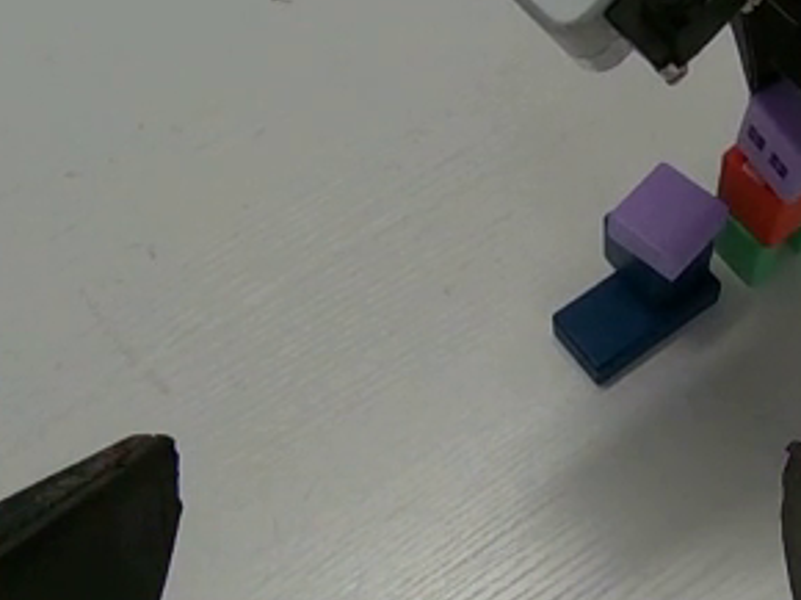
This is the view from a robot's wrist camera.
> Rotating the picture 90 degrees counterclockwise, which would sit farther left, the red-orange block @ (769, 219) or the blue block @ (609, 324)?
the red-orange block
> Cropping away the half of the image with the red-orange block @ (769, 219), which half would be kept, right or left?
left
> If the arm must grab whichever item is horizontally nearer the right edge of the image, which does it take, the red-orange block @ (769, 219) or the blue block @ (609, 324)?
the red-orange block
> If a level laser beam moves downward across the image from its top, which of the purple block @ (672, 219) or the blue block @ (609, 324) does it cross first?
the purple block
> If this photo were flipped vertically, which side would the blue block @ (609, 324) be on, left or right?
right
